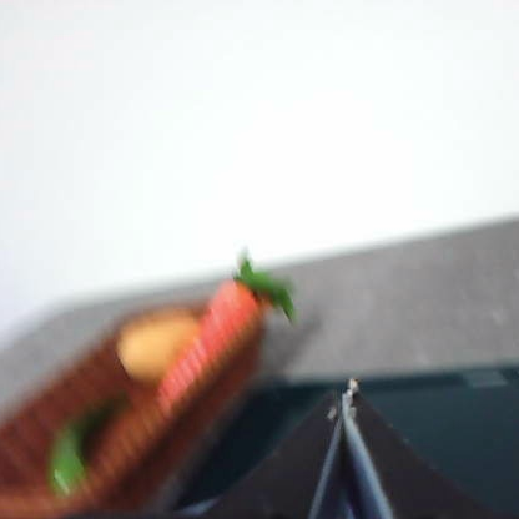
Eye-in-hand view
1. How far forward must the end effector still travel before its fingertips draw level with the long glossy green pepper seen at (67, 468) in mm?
256
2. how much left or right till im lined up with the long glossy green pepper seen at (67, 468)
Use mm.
213 to the left
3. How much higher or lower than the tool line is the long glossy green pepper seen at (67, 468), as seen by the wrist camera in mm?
209 down
